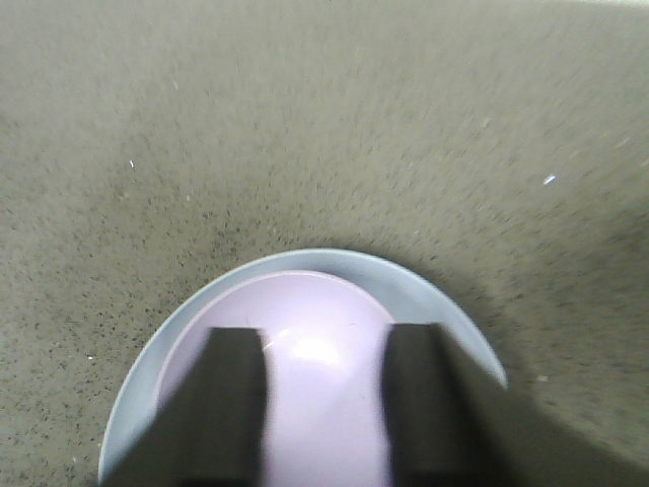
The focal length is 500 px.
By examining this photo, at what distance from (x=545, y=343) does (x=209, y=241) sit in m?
0.232

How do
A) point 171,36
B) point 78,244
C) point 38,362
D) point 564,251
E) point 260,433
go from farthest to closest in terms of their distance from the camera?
1. point 171,36
2. point 78,244
3. point 38,362
4. point 564,251
5. point 260,433

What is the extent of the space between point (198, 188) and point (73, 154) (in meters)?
0.129

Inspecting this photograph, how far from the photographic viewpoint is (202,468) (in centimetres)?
6.9

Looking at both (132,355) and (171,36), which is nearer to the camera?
(132,355)

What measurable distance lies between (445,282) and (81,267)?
26.3 centimetres

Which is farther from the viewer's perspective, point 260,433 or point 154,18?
point 154,18

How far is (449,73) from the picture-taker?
1.343 ft

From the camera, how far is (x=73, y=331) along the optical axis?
13.76 inches

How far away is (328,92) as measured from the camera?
42.3cm

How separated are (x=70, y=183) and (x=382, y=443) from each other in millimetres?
323

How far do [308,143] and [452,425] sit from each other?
1.099ft

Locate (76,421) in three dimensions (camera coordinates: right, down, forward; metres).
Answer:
(-0.155, 0.122, 0.317)

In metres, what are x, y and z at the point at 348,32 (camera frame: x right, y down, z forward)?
(0.022, -0.176, 0.456)

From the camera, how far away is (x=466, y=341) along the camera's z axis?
0.275 meters

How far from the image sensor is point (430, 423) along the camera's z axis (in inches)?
3.22

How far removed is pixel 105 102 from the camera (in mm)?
464

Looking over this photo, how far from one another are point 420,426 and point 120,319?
0.310 m

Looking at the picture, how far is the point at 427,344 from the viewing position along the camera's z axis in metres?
0.100

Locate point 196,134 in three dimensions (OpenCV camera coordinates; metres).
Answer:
(-0.108, -0.078, 0.425)

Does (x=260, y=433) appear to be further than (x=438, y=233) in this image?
No

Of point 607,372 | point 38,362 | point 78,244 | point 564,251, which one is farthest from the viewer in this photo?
point 78,244

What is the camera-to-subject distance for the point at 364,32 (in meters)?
0.452
